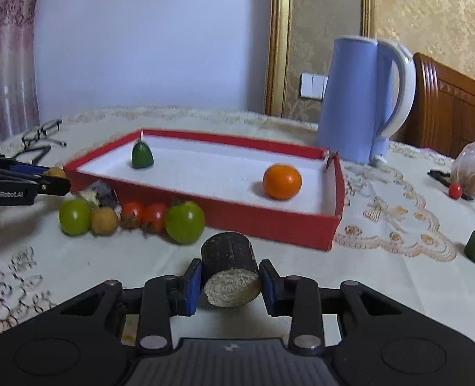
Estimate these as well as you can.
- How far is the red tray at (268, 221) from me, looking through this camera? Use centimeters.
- approx. 21.5 cm
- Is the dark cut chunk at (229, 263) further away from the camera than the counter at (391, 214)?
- no
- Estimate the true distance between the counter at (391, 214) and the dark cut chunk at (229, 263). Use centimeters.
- approx. 24.7 cm
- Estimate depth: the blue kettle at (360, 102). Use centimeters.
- approx. 40.0 cm
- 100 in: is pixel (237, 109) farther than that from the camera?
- no
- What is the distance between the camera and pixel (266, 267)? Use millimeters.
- approx. 119 mm
